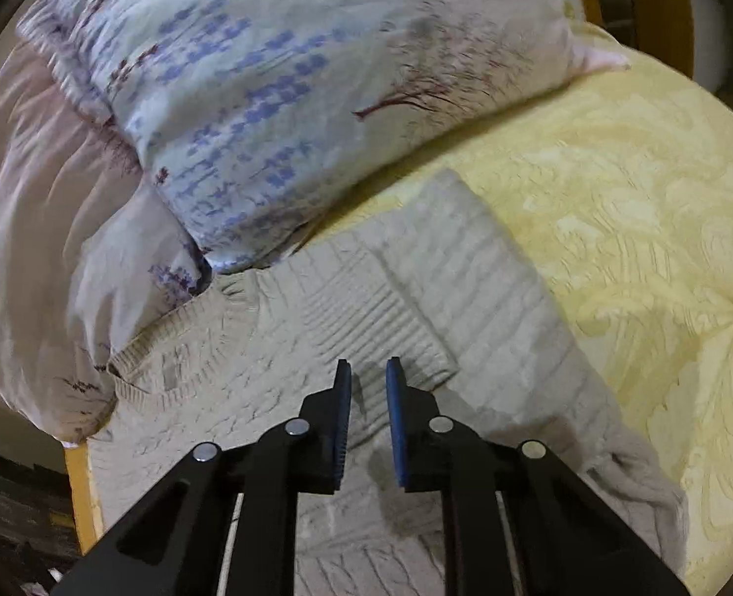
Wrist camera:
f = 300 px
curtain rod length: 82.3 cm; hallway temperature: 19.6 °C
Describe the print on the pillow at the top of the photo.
blue blossoms and a reddish tree
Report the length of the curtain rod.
The curtain rod is 82.3 cm long.
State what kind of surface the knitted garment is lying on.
It is lying on a yellow patterned fabric cover.
Camera-to-surface at <290, 469> range? A rough figure will do.
0.06 m
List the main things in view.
knitted sweater, pillows, yellow cover, black gripper jaws
